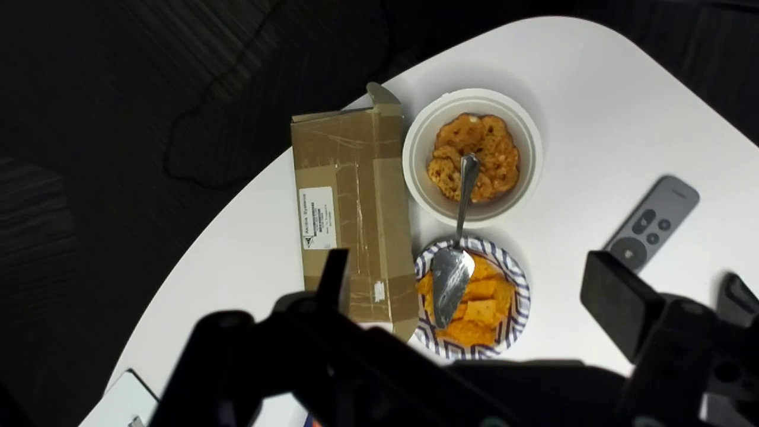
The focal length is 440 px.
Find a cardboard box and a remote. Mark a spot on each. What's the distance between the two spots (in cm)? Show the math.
Cardboard box: pixel (346, 141), depth ≈ 51.5 cm
Remote: pixel (660, 214), depth ≈ 49.1 cm
Offset in the image plane ≈ 36.6 cm
Depth offset = 51.5 - 49.1 = 2.4 cm
Distance = sqrt(offset in the image plane^2 + depth offset^2) = sqrt(36.6^2 + 2.4^2) = 36.7 cm
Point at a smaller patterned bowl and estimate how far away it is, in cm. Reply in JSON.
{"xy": [457, 351], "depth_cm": 54.8}
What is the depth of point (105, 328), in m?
1.750
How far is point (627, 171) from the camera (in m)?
0.499
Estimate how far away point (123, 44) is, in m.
1.611
